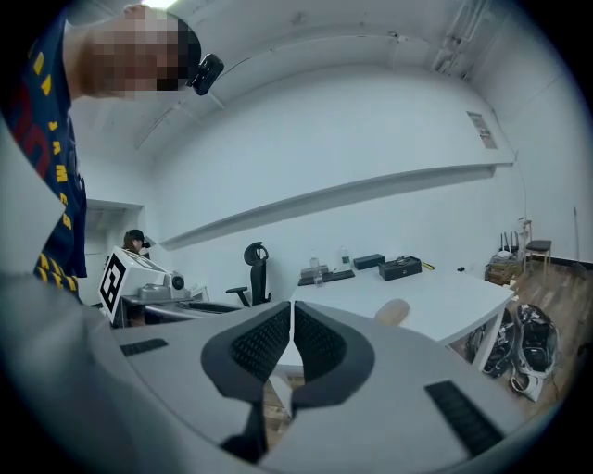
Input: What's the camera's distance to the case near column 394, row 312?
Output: 0.38 meters
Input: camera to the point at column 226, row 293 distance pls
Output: 1.53 meters
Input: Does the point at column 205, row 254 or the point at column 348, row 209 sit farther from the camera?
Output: the point at column 205, row 254
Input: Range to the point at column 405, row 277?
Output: 0.68 meters
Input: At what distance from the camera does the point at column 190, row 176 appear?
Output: 1.46 meters
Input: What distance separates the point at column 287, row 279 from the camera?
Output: 1.36 meters
